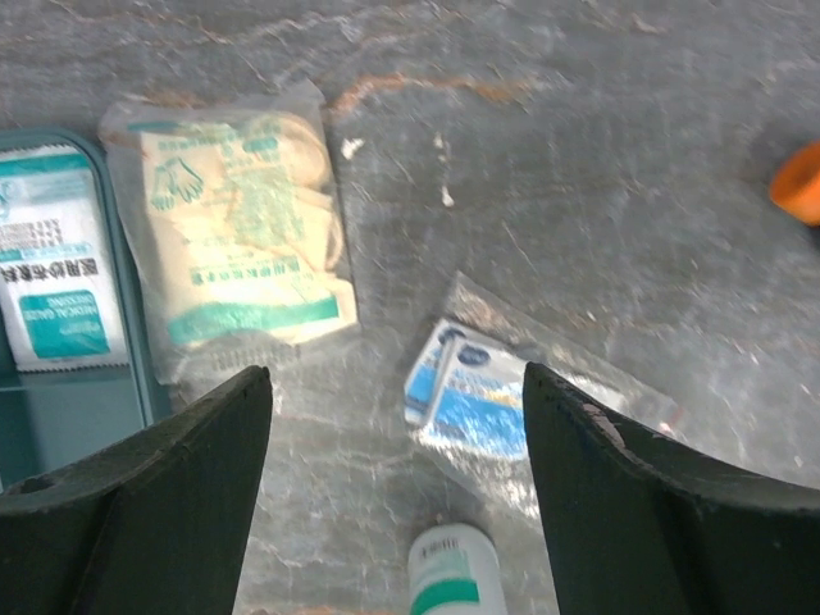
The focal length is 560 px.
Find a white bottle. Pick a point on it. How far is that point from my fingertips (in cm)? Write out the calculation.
Where the fingertips would meet: pixel (394, 378), depth ≈ 14.9 cm
White bottle: pixel (455, 579), depth ≈ 23.8 cm
Forward = object depth − fingertip depth = 23.8 − 14.9 = 8.9 cm
Right of the fingertips ≈ 2.5 cm
Down from the fingertips ≈ 9.8 cm
Straight-line distance = √(forward² + right² + down²) = √(8.9² + 2.5² + 9.8²) = 13.5 cm
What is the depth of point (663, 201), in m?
0.243
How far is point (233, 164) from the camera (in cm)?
23.1
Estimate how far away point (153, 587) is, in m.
0.077
